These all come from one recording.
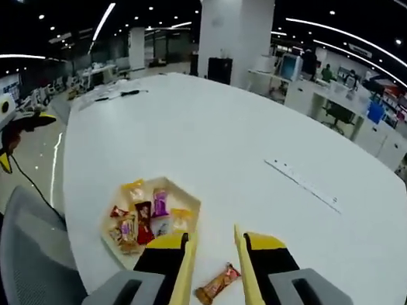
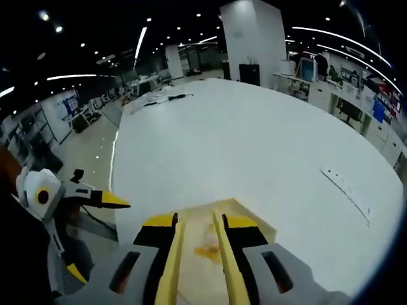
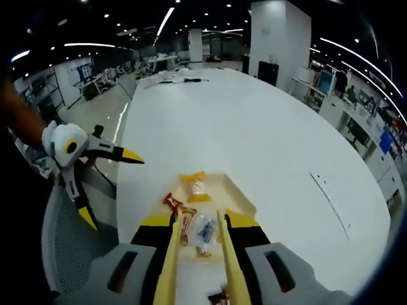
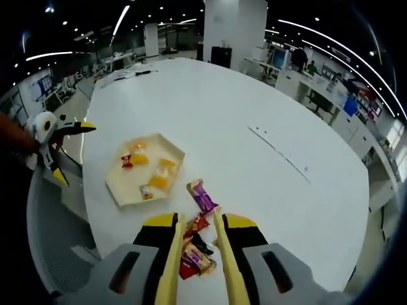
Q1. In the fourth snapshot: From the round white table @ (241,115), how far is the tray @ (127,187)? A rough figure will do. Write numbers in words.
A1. four hundred seventy-six millimetres

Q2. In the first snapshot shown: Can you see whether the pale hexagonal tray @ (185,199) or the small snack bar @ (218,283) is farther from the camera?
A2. the pale hexagonal tray

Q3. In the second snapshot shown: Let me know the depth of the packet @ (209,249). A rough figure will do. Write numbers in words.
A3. two hundred nine millimetres

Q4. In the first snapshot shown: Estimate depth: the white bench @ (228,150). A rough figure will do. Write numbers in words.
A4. five hundred twenty-five millimetres

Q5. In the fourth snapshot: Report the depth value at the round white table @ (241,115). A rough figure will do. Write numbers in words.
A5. five hundred ten millimetres

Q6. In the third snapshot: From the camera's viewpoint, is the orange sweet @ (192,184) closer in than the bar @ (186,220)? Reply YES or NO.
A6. NO

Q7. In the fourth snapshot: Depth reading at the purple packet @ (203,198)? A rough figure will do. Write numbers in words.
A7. two hundred sixty-nine millimetres

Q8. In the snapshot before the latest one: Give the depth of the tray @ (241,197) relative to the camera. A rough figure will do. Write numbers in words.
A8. two hundred seventy-five millimetres

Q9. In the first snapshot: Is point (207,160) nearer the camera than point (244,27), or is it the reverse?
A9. point (207,160)

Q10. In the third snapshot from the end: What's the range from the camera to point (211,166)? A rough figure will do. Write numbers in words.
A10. three hundred eighty-three millimetres

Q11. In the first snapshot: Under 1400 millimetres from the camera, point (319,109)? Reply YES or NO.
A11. NO

